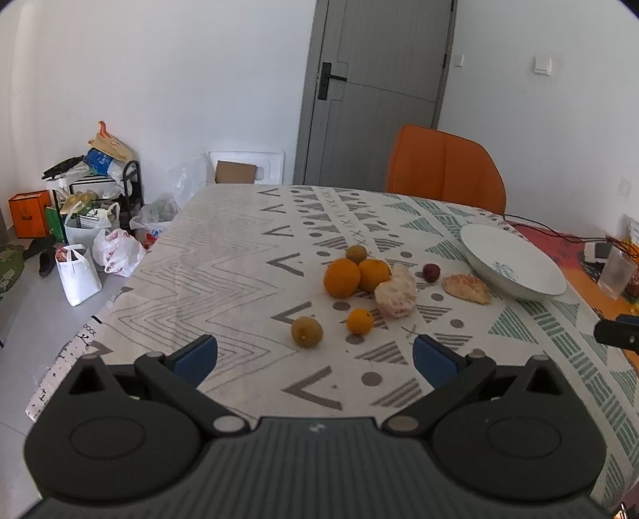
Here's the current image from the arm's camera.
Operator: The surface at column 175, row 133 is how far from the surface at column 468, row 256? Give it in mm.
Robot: 1722
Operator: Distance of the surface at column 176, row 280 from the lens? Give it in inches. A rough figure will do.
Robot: 12
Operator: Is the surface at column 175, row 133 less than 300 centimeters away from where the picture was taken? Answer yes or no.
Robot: Yes.
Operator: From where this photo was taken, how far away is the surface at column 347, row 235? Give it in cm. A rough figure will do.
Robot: 43
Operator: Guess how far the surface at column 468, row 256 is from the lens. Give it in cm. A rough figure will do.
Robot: 39
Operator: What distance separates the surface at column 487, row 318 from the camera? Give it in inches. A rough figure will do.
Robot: 12
